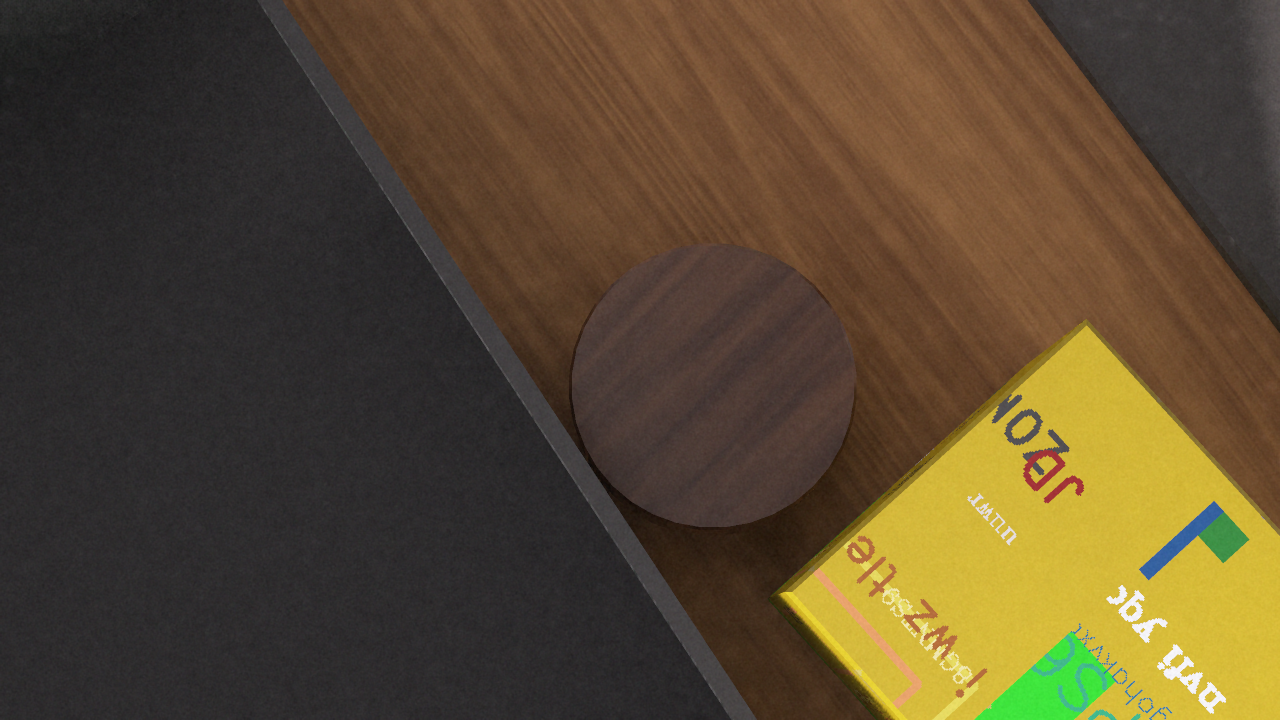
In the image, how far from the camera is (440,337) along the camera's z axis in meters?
0.62

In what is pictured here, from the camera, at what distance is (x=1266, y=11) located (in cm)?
62.1

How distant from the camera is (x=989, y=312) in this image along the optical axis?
0.63 m

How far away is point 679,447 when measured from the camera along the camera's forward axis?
594 mm

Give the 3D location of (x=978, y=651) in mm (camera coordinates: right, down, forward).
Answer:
(52, 45, 529)

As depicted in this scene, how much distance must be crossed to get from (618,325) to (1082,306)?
0.09m

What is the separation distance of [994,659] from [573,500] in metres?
0.12

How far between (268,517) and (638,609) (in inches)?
2.73

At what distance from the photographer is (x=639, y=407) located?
1.949 feet

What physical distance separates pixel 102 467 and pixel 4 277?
39 mm

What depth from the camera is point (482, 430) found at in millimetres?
622

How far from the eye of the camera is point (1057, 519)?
53.1 centimetres

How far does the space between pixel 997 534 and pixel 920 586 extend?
0.047ft

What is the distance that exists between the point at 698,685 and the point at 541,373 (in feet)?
0.21

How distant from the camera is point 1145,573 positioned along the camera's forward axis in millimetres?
530

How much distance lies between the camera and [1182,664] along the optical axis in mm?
529

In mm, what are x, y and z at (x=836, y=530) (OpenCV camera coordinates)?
(36, 31, 624)

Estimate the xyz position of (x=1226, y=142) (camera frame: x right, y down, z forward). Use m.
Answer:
(0.106, -0.039, 0.619)
